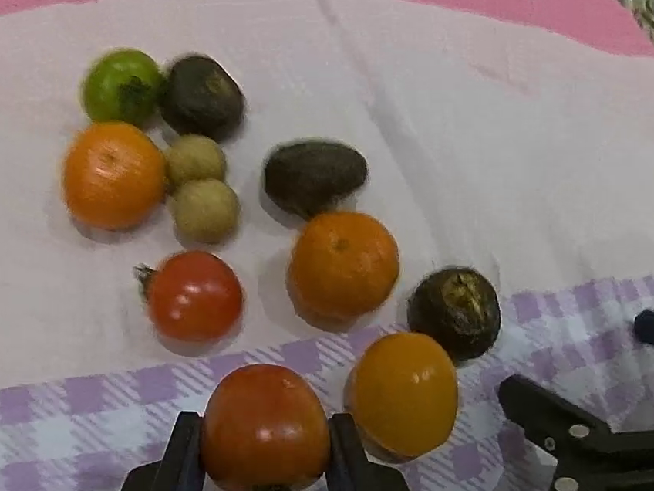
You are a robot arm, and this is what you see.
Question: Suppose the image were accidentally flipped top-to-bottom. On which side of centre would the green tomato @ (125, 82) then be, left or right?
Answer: Left

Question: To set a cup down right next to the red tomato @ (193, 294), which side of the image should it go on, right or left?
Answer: Left

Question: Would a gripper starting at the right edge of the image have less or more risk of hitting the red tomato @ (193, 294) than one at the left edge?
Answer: Less

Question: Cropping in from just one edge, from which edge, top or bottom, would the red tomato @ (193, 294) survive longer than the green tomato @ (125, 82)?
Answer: Top

